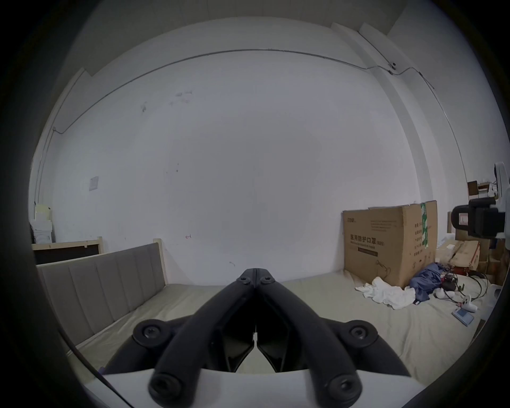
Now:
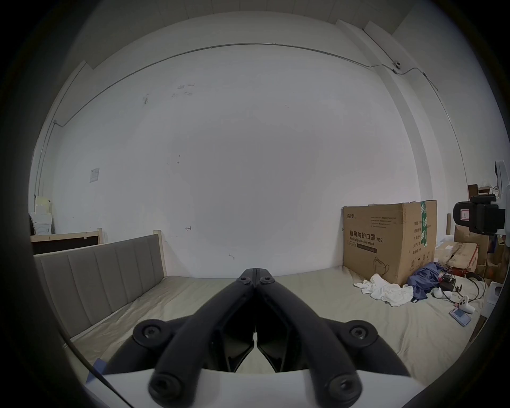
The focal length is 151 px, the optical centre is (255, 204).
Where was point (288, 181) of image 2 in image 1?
[287, 186]
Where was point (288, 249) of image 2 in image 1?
[288, 255]
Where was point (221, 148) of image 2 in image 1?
[219, 155]
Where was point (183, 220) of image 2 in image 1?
[183, 228]
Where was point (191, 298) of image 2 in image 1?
[193, 306]
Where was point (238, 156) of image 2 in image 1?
[237, 163]
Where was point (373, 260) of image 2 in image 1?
[374, 264]
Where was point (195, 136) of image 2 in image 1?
[193, 143]
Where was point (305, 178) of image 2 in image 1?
[304, 183]
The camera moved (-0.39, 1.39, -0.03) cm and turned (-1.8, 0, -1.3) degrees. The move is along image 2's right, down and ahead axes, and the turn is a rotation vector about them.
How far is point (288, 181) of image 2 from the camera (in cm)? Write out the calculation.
Match in image 1: (287, 186)
Lens distortion: small
Corrected for the turn = (287, 186) rotated by (1.8, 0, 1.3) degrees = (288, 182)
Shift in y = 182 − 181 = 1 px, too small to triangulate
Depth ≈ 113.3 cm
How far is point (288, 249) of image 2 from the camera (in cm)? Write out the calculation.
Match in image 1: (288, 255)
Lens distortion: small
Corrected for the turn = (288, 255) rotated by (1.8, 0, 1.3) degrees = (287, 250)
Shift in x = 287 − 288 = -1 px, too small to triangulate
Depth ≈ 110.2 cm
